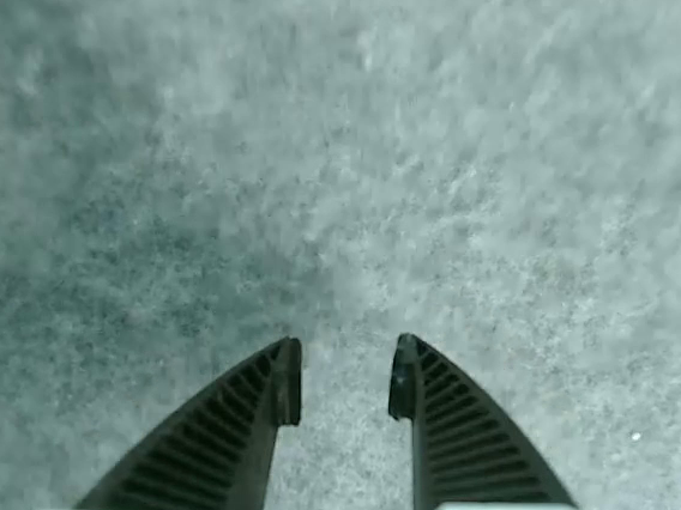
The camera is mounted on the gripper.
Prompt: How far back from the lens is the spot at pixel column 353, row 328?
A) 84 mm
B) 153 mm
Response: B

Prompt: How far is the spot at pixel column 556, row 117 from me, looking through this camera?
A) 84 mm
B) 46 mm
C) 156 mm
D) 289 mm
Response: C

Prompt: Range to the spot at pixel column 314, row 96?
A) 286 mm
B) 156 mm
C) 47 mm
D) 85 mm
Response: B

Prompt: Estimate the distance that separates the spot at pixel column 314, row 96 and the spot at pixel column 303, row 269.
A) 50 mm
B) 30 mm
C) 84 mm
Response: A

